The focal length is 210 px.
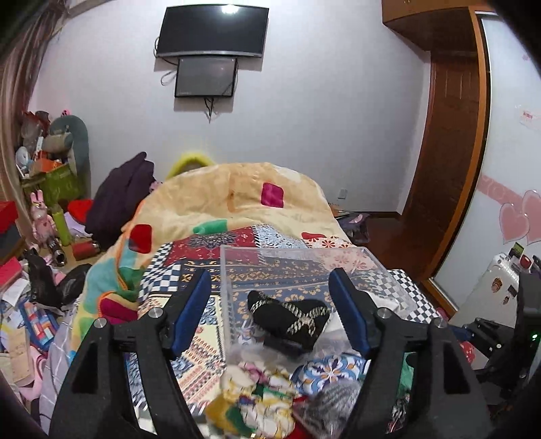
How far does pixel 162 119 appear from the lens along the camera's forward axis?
1.201 meters

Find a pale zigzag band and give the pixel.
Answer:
(305, 319)

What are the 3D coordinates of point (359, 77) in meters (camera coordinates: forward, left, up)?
(1.329, -0.744, 1.181)

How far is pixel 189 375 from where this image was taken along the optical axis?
0.568 feet

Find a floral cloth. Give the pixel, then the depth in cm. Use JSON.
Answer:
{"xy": [256, 395], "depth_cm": 13.5}

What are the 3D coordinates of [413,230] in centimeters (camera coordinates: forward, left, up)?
(186.7, -154.3, -13.1)

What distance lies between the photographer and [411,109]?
1.554 metres

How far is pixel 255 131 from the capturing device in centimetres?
141.4

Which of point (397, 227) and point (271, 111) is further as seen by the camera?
point (397, 227)

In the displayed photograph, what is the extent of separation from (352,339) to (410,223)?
7.838 feet

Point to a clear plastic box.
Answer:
[236, 256]

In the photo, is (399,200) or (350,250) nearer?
(350,250)

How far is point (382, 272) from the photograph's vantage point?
298mm

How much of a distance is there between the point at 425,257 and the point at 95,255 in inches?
93.18

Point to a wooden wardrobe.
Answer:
(449, 134)

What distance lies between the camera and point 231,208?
2.219 feet

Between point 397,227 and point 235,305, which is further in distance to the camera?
point 397,227

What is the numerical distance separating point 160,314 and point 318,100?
1.667 metres

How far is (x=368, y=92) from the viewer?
4.620 ft

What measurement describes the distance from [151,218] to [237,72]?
1174mm

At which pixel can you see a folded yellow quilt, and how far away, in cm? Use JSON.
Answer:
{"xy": [216, 196], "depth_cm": 68.3}

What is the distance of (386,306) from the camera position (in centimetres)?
23.8
